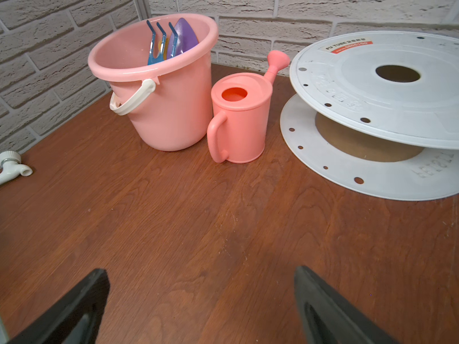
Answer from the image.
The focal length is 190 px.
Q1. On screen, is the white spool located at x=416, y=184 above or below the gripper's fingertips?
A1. Above

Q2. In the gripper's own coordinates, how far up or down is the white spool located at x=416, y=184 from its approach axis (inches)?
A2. 2.3 inches down

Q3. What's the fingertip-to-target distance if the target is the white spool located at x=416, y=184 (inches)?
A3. Roughly 14.6 inches

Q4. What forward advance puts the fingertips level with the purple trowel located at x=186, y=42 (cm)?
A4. Roughly 33.7 centimeters

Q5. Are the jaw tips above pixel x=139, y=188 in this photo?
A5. No

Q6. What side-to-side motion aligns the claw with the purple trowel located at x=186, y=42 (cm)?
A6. 3.1 centimeters to the left

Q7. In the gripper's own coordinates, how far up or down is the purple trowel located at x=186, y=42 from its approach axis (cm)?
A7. 12.4 centimeters up

